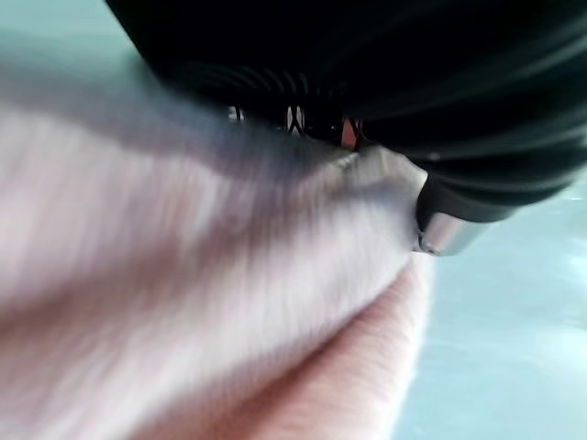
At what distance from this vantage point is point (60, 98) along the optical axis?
96mm

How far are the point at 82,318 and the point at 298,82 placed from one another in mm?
90

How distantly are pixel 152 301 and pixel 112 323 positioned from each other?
12 mm

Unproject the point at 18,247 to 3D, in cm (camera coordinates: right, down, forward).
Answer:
(-8.0, 0.3, 8.1)

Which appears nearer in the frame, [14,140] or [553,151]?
[553,151]

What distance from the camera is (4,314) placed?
0.077m

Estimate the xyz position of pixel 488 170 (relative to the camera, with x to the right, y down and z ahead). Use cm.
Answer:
(4.1, -1.5, 6.3)

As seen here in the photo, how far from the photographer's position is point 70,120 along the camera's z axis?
9.5cm

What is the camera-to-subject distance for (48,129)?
0.091 metres

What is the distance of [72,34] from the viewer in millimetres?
176

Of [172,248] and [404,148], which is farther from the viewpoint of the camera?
[172,248]

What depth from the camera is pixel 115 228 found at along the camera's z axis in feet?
0.309

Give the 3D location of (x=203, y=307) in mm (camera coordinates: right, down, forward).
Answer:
(-33, 25, 99)

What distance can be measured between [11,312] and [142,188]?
50 mm

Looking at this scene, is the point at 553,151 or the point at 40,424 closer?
the point at 553,151

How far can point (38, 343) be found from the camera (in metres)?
0.079

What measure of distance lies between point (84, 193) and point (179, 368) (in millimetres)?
64

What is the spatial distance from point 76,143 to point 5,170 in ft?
0.066

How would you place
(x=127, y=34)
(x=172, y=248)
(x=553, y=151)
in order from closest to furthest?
(x=553, y=151)
(x=127, y=34)
(x=172, y=248)

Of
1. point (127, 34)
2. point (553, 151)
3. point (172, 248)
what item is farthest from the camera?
point (172, 248)

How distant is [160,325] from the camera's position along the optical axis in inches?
3.67

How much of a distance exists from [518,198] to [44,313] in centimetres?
13.3

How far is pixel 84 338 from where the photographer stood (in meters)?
0.084
